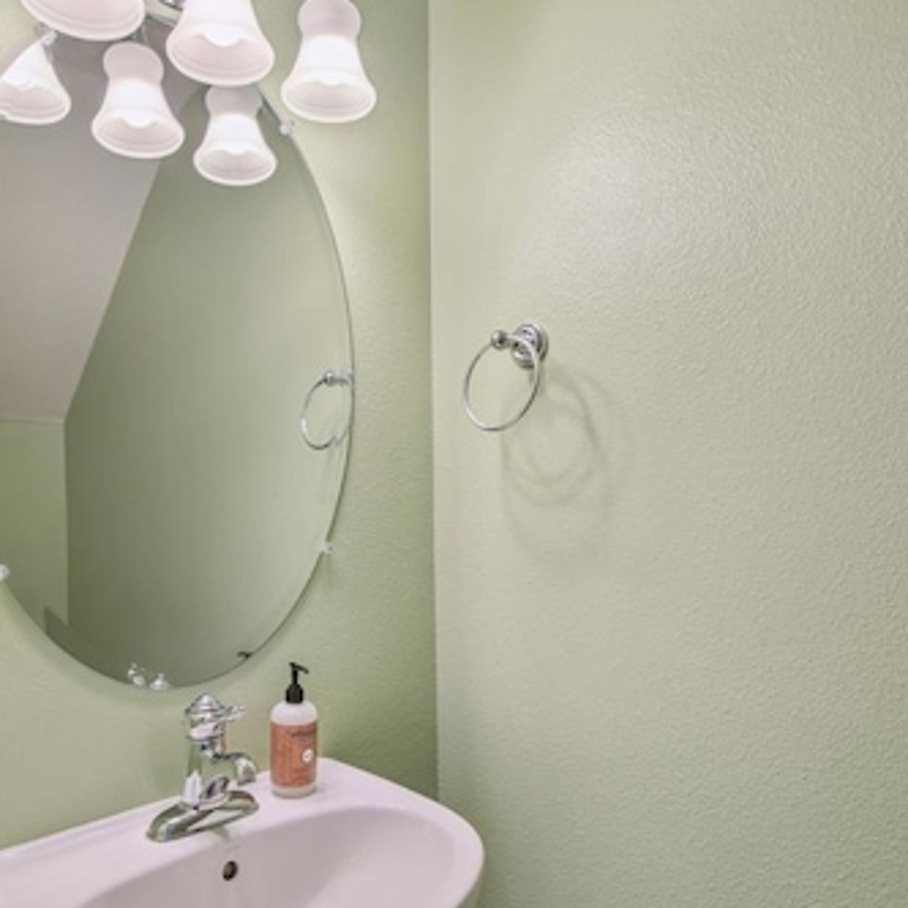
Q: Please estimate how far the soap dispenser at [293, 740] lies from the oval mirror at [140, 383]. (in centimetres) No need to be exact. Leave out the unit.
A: 49
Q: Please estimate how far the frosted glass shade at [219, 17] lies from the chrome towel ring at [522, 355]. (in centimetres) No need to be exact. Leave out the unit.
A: 54
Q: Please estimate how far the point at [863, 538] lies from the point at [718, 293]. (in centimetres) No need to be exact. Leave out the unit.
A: 31
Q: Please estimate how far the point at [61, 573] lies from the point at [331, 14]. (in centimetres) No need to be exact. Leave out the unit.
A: 75
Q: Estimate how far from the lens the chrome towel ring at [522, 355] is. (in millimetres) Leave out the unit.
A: 1166
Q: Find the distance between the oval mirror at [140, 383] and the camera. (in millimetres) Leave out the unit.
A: 1080
